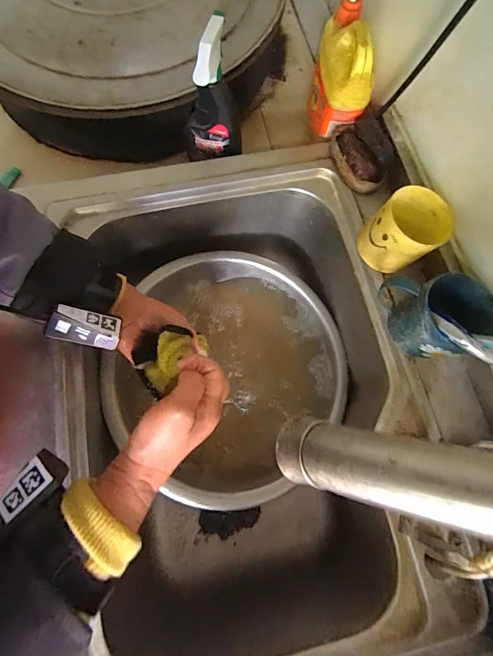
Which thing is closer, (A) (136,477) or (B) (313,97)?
(A) (136,477)

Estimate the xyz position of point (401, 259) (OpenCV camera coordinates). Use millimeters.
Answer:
(188, -90, 455)

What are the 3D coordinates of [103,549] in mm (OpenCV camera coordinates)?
(-99, 145, 285)

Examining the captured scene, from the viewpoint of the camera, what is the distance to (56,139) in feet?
2.053

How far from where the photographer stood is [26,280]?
0.343 metres

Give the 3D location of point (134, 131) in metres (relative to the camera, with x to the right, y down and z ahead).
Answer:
(-0.200, -0.353, 0.605)

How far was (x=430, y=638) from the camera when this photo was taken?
0.438 m

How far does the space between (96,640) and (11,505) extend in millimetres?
231

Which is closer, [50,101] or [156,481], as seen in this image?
[156,481]

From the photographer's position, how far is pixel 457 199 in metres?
0.423

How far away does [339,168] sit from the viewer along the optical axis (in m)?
0.516

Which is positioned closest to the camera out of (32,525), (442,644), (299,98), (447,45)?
(32,525)

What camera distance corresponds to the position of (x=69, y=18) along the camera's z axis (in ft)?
1.683

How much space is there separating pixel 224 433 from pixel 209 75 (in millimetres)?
504

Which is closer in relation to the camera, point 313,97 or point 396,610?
point 396,610

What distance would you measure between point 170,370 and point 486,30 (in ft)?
1.416

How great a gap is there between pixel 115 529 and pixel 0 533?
0.272ft

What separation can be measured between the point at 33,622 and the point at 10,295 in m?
0.246

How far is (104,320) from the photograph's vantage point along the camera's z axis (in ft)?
1.253

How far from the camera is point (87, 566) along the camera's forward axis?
0.284 m

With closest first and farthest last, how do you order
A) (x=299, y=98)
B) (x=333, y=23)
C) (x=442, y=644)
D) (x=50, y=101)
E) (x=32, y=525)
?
(x=32, y=525)
(x=442, y=644)
(x=333, y=23)
(x=50, y=101)
(x=299, y=98)

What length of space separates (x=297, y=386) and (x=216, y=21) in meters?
0.513

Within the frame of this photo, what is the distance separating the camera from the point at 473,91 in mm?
360
